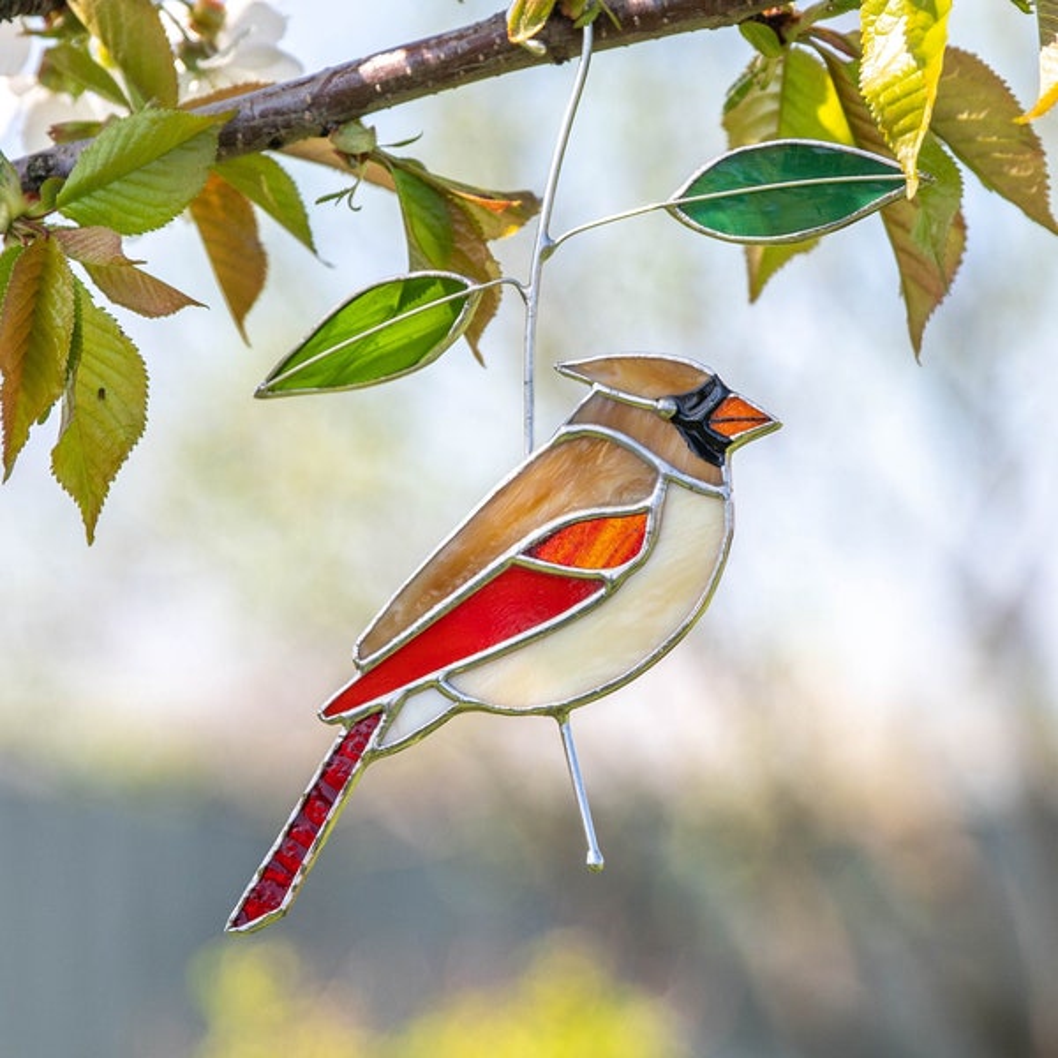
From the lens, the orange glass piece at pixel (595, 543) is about 54.6 cm away.
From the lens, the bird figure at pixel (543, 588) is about 54.3 cm away.
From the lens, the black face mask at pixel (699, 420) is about 55.3 cm away.
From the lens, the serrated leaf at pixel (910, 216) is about 62.2 cm away.
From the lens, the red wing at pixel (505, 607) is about 54.1 cm away.
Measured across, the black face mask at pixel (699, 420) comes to 1.7 cm.
